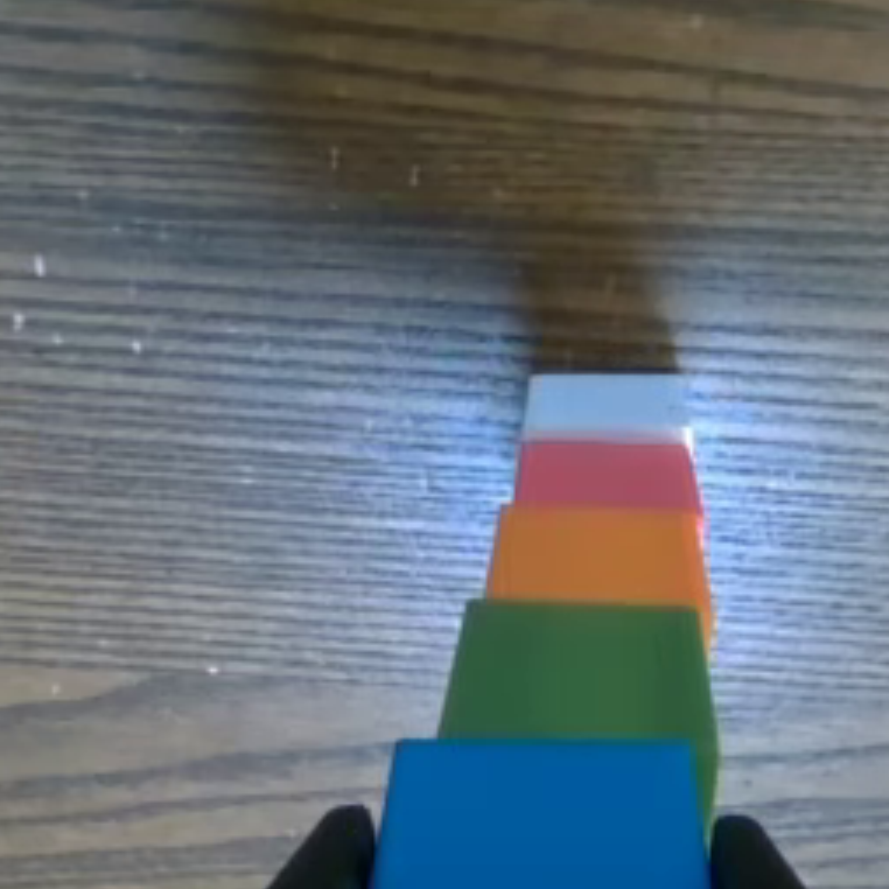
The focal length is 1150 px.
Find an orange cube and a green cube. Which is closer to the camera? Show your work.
Orange cube: pixel (579, 551), depth ≈ 13.8 cm
Green cube: pixel (579, 673), depth ≈ 11.5 cm
Comparison: 11.5 < 13.8
Closer to the camera: green cube
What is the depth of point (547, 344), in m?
0.19
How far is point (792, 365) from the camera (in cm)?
19.5
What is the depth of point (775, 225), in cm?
18.5
